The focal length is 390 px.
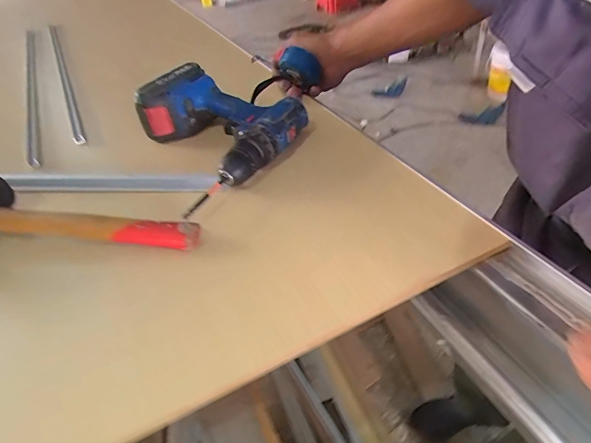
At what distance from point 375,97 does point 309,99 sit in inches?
90.69

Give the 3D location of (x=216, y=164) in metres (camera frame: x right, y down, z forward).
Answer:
(-0.116, -0.084, 0.568)

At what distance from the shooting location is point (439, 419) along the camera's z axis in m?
1.150

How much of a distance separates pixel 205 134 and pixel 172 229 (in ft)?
0.771

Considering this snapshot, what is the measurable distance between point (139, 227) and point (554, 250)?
0.430 meters

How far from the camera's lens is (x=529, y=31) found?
267 mm

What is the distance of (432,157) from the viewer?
2.243 m

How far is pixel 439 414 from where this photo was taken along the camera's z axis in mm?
1162

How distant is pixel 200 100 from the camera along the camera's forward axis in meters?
0.543

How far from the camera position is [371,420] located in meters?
1.152

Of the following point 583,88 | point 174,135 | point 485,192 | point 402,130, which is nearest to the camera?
point 583,88

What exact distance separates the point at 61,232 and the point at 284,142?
0.872 ft

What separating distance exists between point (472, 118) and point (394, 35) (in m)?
2.201

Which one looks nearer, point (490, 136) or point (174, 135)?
point (174, 135)

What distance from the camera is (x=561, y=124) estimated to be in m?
0.272

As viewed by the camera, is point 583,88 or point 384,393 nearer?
point 583,88

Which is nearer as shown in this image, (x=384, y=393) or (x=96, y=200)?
(x=96, y=200)

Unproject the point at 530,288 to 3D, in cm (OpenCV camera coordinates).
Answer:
(18.9, 5.4, 31.2)

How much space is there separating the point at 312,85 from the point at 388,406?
101.5cm

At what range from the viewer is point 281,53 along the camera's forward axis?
580 mm

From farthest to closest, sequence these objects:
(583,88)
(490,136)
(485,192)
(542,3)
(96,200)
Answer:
(490,136) → (485,192) → (96,200) → (542,3) → (583,88)

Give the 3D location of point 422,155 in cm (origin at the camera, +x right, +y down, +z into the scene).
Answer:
(73.8, -38.6, 226.4)

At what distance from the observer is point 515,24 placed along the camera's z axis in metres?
0.283
